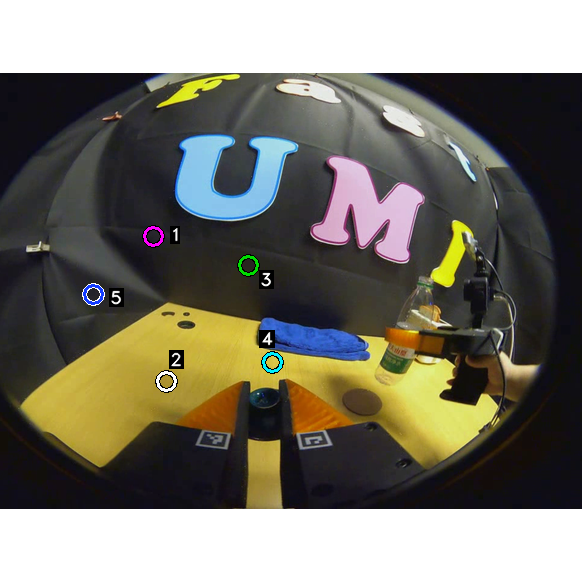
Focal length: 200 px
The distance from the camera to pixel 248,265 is 21 inches.
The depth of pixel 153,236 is 18 inches.
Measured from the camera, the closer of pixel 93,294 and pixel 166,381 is pixel 166,381.
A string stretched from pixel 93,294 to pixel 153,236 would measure 13 inches.
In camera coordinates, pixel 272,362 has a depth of 17 inches.
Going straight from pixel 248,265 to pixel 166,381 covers 16 inches.
